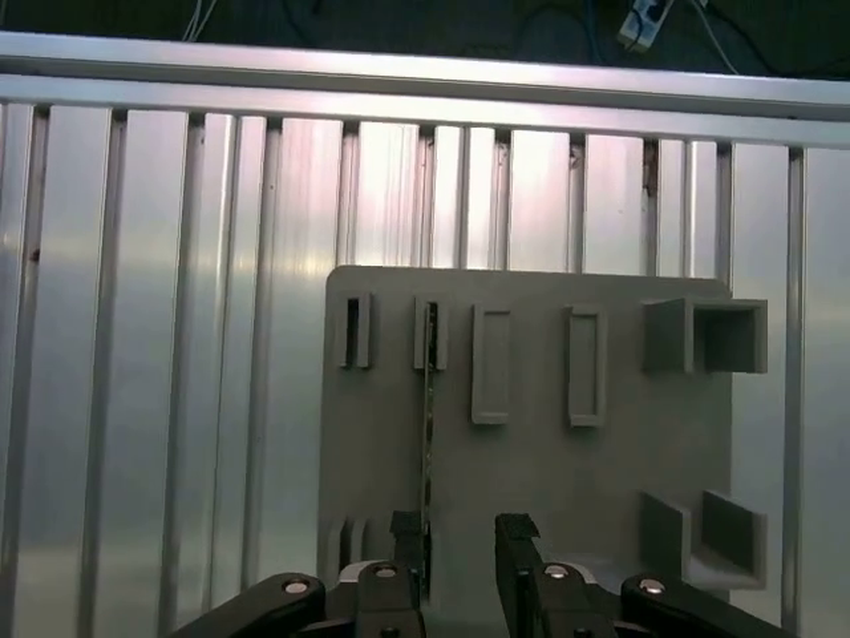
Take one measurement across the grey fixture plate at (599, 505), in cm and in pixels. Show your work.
True size ≈ 20.5 cm
Edges: (322, 449), (730, 457)
Size in the image = sqrt((730 - 322)^2 + (457 - 449)^2) = 408 px
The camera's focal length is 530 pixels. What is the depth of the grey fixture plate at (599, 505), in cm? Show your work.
Distance = focal length * true size / size in the image = 530 * 20.5 / 408 = 26.6 cm
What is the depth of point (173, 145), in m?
0.270
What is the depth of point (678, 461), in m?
0.262
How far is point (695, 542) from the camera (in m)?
0.254
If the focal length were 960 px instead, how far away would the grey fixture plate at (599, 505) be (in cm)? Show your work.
Distance = focal length * true size / size in the image = 960 * 20.5 / 408 = 48.2 cm
